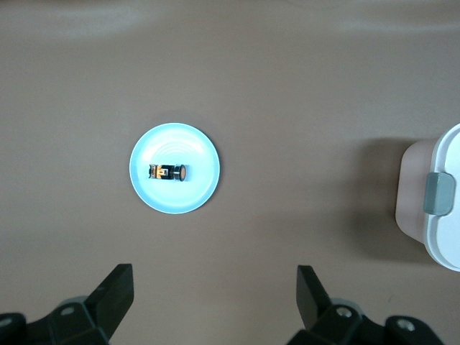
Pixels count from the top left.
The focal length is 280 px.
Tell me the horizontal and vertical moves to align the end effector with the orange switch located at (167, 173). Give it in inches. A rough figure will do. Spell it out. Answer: left five inches, then up one inch
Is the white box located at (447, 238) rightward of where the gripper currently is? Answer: yes
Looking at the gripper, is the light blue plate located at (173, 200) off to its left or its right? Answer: left
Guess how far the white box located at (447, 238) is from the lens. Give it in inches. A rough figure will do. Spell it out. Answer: seventeen inches
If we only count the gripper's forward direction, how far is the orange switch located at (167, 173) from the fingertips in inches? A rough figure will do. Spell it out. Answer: fifteen inches
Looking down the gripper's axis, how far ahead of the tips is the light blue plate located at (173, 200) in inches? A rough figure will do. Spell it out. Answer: seventeen inches
